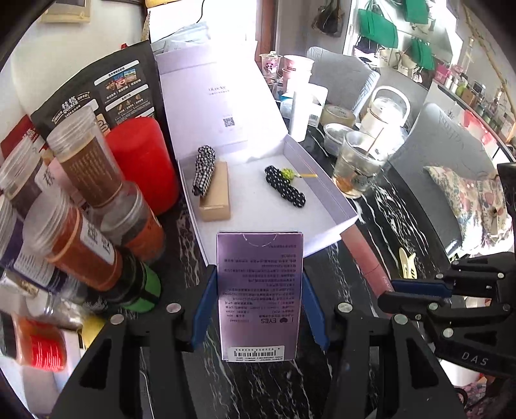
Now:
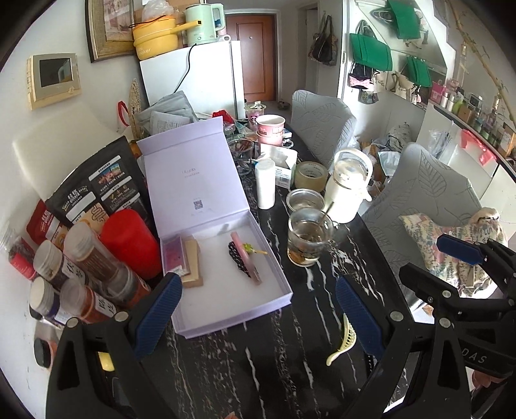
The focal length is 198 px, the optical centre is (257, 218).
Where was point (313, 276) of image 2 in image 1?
[361, 208]
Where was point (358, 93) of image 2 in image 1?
hidden
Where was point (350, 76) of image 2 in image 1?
[355, 48]
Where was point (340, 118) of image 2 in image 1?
[360, 72]
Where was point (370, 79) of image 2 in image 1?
[374, 53]
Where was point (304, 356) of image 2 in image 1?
[370, 301]
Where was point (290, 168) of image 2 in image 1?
[321, 104]
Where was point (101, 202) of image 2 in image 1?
[105, 113]
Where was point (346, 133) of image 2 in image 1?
[370, 84]
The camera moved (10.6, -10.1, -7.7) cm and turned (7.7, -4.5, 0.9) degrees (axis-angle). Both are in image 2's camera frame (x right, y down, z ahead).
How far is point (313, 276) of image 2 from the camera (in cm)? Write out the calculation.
In image 1: (361, 208)
Lens distortion: too large to triangulate
Depth by eye ≈ 40.4 cm
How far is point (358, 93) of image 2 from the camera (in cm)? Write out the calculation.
In image 1: hidden, so can't triangulate
Depth by eye ≈ 155.0 cm
